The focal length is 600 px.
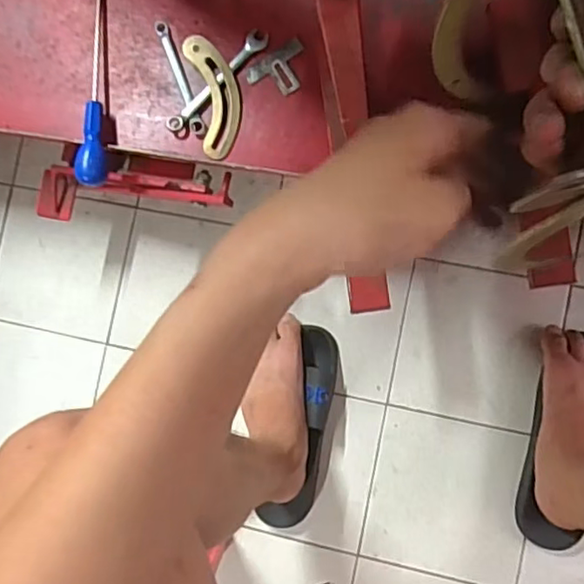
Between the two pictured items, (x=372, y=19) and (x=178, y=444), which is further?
(x=372, y=19)

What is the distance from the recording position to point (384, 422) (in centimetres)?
79.5

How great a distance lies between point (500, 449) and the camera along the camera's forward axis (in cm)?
76.8

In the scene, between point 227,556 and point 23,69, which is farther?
point 227,556

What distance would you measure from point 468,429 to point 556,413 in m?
0.118

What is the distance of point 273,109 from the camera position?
2.160ft

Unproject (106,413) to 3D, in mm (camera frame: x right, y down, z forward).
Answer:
(-74, 48, 240)

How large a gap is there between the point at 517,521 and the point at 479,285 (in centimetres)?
30.0

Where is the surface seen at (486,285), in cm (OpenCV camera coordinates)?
(25.3, -0.8, 78.5)

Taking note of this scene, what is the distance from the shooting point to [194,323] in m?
0.231

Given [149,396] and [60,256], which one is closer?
[149,396]

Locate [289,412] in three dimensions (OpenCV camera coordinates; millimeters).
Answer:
(-3, 145, 729)

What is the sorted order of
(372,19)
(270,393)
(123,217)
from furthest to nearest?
(123,217) > (270,393) > (372,19)

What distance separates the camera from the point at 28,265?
868mm

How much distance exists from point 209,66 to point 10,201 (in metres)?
0.400

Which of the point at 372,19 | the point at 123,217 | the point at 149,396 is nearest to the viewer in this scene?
the point at 149,396

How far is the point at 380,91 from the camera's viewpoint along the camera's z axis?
2.191 feet

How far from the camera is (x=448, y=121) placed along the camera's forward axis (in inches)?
10.53

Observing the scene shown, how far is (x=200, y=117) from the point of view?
66.3cm

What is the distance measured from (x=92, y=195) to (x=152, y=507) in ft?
2.266

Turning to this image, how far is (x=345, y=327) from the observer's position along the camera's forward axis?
0.809 m

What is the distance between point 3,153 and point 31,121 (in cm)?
21.9

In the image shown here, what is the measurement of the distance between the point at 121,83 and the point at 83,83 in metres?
0.045
